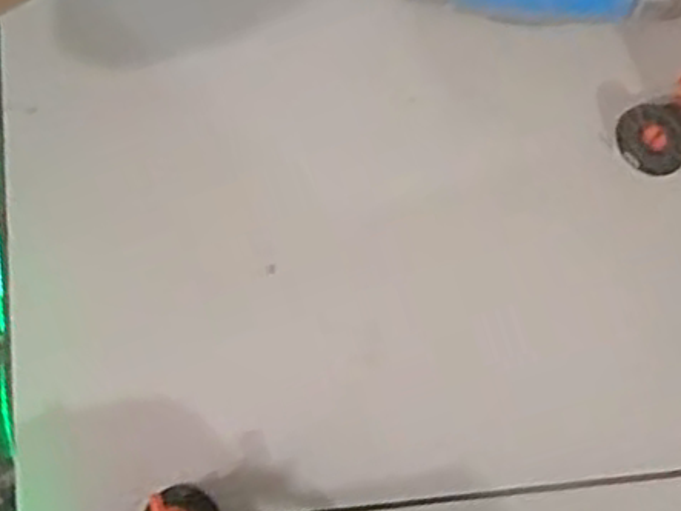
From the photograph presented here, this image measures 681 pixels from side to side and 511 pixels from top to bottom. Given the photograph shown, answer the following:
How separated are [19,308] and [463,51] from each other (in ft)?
0.770

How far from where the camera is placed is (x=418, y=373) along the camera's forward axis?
424 mm

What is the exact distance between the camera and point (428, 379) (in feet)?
1.390

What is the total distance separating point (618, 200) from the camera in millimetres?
447

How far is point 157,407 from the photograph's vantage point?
407 mm

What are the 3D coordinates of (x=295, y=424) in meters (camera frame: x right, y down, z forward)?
(-0.019, 0.071, 0.410)

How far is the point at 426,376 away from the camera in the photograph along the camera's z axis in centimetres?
42.4

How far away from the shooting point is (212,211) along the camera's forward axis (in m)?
0.428

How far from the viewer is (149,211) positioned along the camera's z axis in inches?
16.94

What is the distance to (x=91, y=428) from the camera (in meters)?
0.405

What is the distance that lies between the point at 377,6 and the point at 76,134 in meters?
0.153

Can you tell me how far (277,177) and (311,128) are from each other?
1.13 inches

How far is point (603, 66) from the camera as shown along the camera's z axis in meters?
0.457

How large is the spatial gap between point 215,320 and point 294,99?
108mm

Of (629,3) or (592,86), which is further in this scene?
(592,86)

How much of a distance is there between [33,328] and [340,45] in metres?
0.189

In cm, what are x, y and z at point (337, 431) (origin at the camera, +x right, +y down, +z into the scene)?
(-0.1, 7.5, 41.1)

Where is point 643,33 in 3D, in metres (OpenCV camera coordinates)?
(0.140, -0.102, 0.456)

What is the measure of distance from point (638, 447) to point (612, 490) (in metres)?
0.022

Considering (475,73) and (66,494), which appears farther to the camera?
(475,73)
